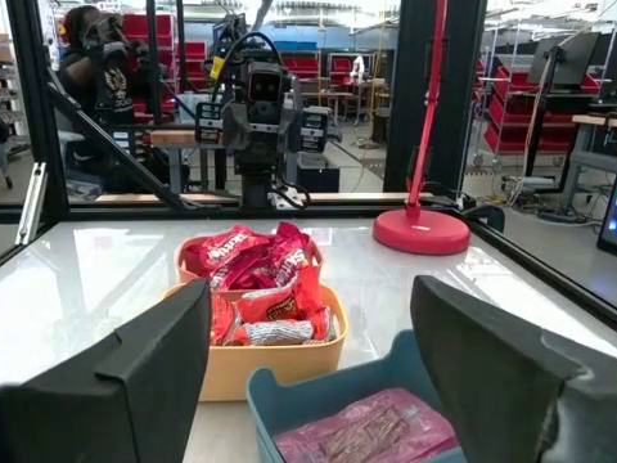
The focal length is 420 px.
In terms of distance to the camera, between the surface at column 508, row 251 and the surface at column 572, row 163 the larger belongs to the surface at column 572, row 163.
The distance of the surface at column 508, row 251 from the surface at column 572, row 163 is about 364.2 cm.
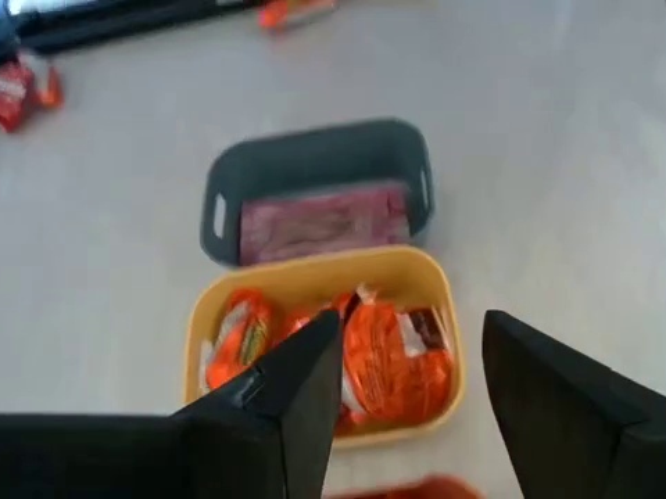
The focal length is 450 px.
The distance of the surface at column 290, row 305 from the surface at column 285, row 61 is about 28.8 cm.
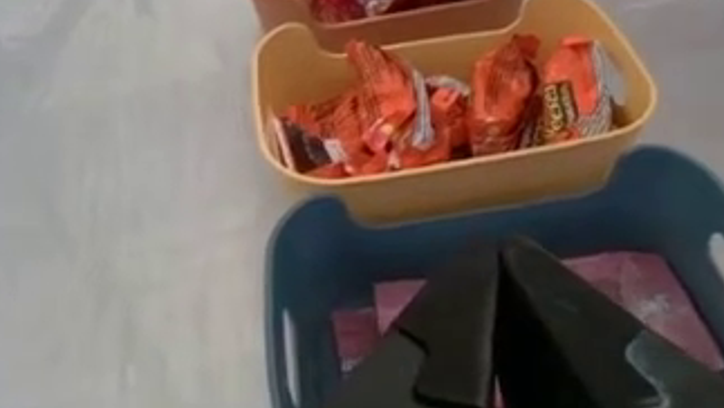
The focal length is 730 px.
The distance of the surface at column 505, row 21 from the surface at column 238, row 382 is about 20.9 cm.
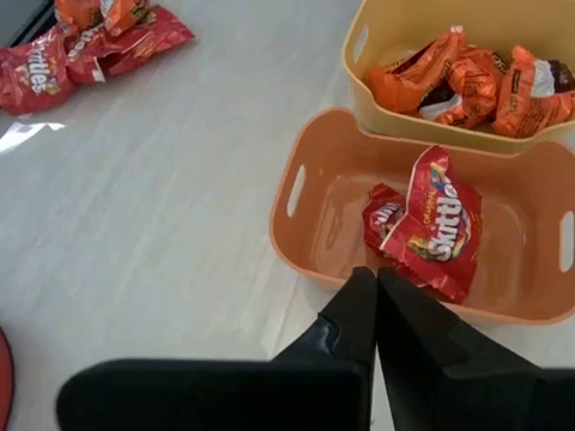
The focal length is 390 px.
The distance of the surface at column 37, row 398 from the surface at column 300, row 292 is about 16.9 cm.
